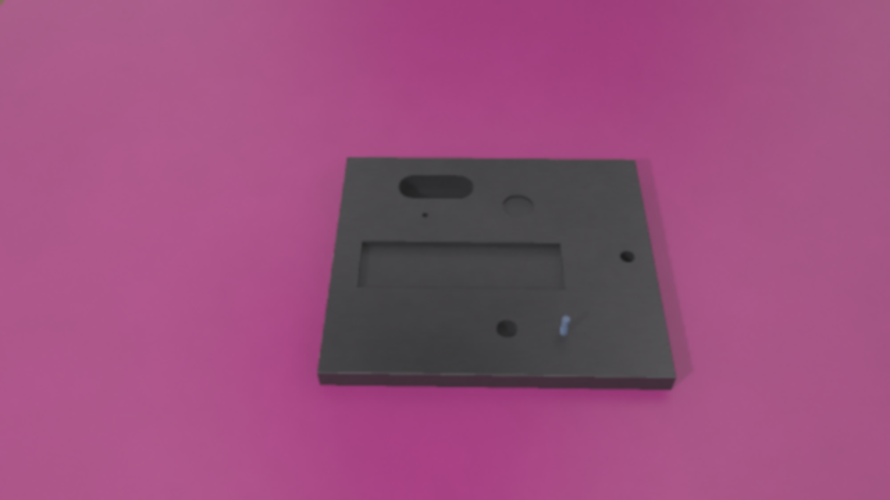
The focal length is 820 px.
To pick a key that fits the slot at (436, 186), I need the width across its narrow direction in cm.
about 2.4 cm
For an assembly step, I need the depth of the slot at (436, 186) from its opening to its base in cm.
about 1.3 cm
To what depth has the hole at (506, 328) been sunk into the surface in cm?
about 0.7 cm
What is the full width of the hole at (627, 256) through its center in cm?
about 1.0 cm
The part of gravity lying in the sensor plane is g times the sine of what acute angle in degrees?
about 40 deg
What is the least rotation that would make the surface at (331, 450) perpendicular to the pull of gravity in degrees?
about 0 deg
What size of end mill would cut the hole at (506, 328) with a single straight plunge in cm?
about 1.4 cm
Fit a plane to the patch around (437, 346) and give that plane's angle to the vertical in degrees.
about 90 deg
